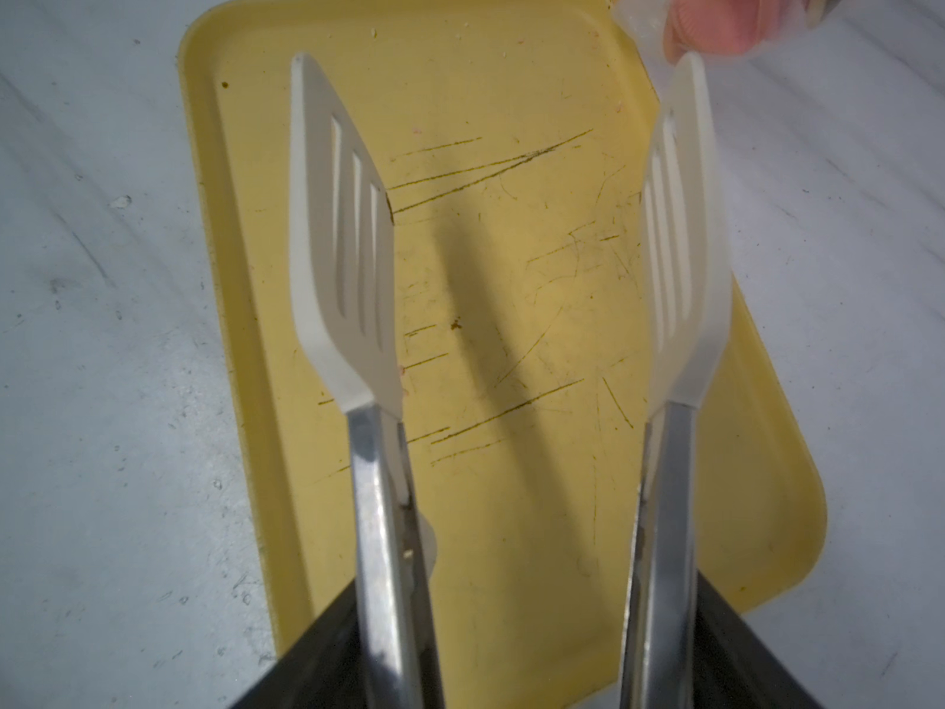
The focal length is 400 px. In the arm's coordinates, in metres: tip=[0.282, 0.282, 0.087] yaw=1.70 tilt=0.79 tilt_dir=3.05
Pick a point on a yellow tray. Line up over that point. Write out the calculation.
Yellow tray: at (502, 97)
Going straight down, the gripper lands at: (494, 543)
Error right in the picture ≈ -0.003 m
Error up in the picture ≈ 0.203 m
Picture right, in the arm's axes = (cos(yaw), sin(yaw)) = (cos(1.70), sin(1.70)) = (-0.129, 0.992)
Picture up, in the arm's axes = (-sin(yaw), cos(yaw)) = (-0.992, -0.129)
Move = error right × picture right + error up × picture up = -0.003 × (-0.129, 0.992) + 0.203 × (-0.992, -0.129) = (-0.201, -0.029) m
New position = tip + move = (0.282, 0.282) + (-0.201, -0.029) = (0.081, 0.253) m
Distance to move = √((-0.201)² + (-0.029)²) = 0.203 m
Already lined up (within 0.02 m)? 0.203 ≥ 0.02, so no
